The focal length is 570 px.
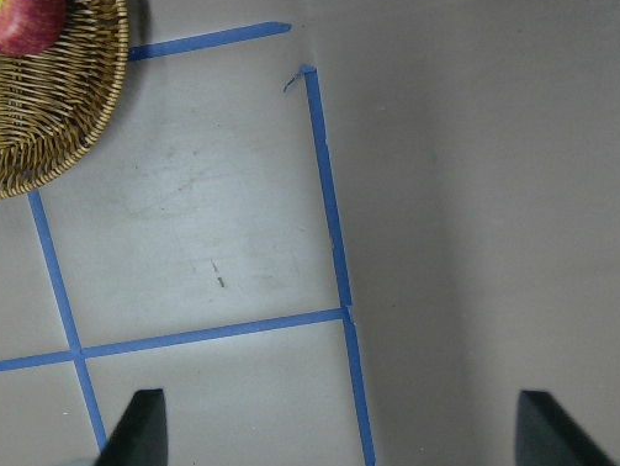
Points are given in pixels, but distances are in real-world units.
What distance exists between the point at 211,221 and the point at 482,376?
26.9cm

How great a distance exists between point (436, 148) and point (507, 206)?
0.075 m

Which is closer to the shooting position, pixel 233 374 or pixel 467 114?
pixel 467 114

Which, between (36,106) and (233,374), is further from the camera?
(233,374)

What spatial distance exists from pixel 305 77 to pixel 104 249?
21.6 cm

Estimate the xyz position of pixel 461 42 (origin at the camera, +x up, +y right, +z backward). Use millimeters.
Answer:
(143, 114, -431)

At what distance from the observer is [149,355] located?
1.611 ft

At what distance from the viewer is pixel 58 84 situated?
425 mm

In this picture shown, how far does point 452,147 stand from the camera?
451mm

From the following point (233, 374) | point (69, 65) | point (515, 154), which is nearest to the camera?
point (69, 65)

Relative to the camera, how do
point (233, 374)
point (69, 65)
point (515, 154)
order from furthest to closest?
point (233, 374) > point (515, 154) > point (69, 65)

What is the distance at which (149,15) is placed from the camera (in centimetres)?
42.0

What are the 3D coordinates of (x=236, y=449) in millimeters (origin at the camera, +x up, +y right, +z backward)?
(-195, -67, -518)

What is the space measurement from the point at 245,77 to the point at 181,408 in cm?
29.2

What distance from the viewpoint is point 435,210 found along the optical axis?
0.464 metres

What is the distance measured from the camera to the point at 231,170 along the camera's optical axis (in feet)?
1.481

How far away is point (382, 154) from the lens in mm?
451

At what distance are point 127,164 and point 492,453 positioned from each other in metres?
0.407

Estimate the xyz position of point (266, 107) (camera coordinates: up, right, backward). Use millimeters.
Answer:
(97, -34, -439)

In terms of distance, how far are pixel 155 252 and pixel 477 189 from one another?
0.873 ft

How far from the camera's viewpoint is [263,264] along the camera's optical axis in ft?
1.551

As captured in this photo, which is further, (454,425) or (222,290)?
(454,425)

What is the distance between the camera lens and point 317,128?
1.459ft
